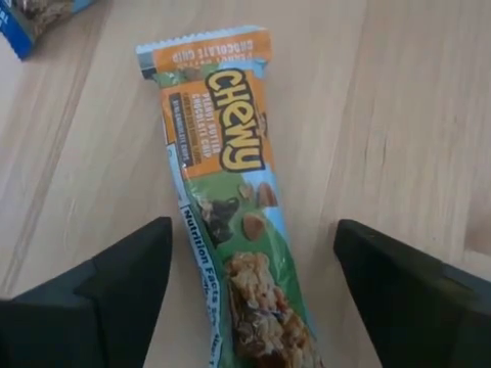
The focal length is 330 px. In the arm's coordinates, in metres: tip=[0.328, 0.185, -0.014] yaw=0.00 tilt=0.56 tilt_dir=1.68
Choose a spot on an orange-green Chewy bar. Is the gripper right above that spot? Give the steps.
Orange-green Chewy bar: pixel (226, 194)
Where the gripper would land: (258, 240)
Error right in the image ≈ -0.010 m
Error up in the image ≈ 0.012 m
Image right, in the arm's axes = (cos(yaw), sin(yaw)) = (cos(0.00), sin(0.00)) = (1.000, 0.000)
Image up, in the arm's axes = (-sin(yaw), cos(yaw)) = (0.000, 1.000)
Move = error right × image right + error up × image up = -0.010 × (1.000, 0.000) + 0.012 × (0.000, 1.000) = (-0.010, 0.012) m
Goal = tip + move = (0.328, 0.185) + (-0.010, 0.012) = (0.318, 0.197) m
Length of the move = √((-0.010)² + 0.012²) = 0.016 m
Lined up (within 0.02 m)? 0.016 < 0.02, so yes
